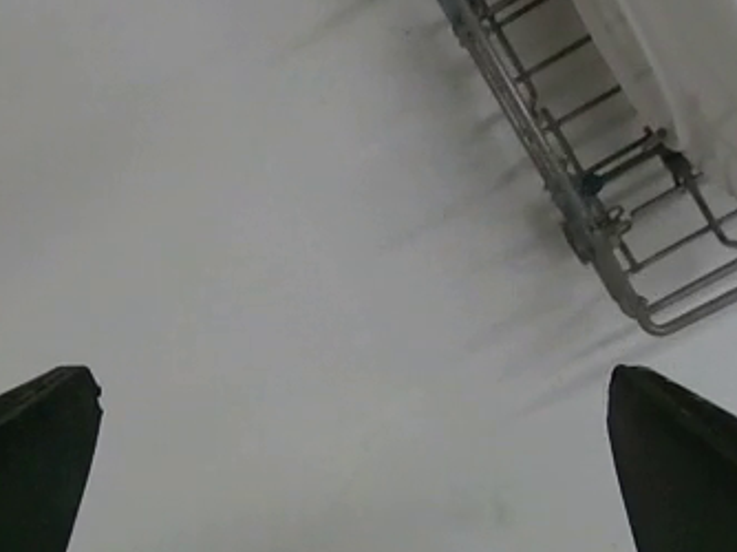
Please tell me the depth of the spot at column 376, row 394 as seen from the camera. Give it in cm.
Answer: Roughly 48.5 centimeters from the viewpoint.
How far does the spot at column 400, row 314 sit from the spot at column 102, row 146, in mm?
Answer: approx 202 millimeters
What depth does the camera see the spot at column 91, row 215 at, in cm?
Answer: Roughly 51.4 centimeters.
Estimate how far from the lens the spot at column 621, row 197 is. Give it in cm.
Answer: The spot at column 621, row 197 sits about 46.6 centimeters away.
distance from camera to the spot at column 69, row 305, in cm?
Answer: Close to 51.9 centimeters.
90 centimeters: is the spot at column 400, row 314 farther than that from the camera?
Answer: no
